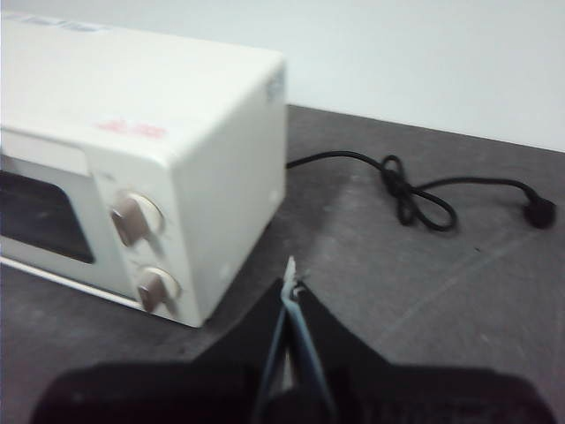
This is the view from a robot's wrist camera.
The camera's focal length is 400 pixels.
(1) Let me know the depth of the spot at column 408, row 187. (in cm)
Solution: approximately 50.2 centimeters
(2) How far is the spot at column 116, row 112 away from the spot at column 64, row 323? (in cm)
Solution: approximately 22.3 centimeters
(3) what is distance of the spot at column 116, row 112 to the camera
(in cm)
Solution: approximately 28.0 centimeters
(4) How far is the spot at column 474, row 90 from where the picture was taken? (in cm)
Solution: approximately 63.5 centimeters
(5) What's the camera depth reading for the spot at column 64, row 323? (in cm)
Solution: approximately 38.0 centimeters
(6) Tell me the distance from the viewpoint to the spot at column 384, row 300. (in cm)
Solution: approximately 40.9 centimeters
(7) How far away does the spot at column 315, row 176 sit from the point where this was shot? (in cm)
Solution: approximately 58.2 centimeters
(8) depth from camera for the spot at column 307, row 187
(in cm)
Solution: approximately 56.0 centimeters
